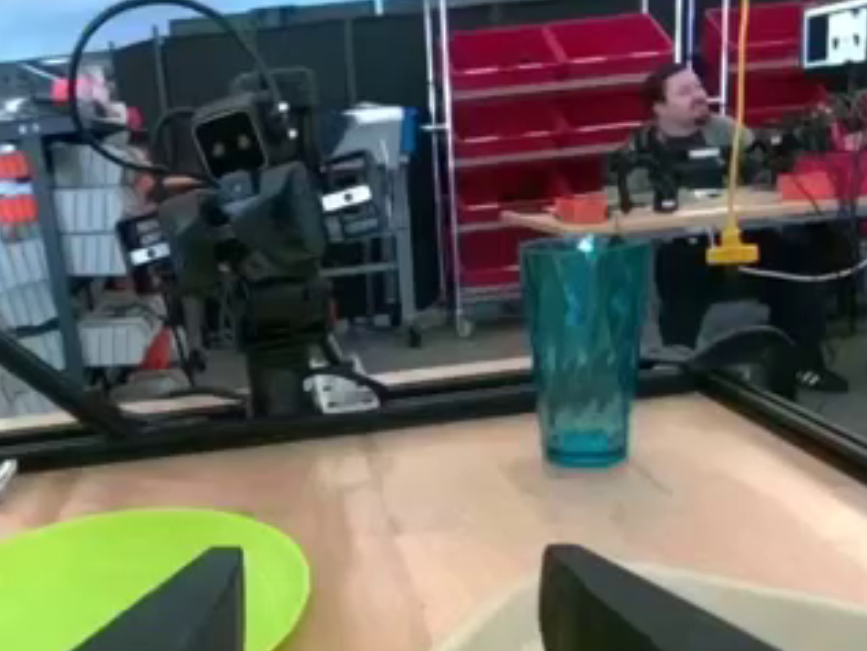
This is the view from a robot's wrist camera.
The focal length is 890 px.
[request] Based on the photo, is the cup narrow enough to grip with fingers that open to 200 millimetres?
[reply] yes
[request] Picture the camera frozen in place: which way must the cup move to reach the horizontal centre of the image?
[reply] left
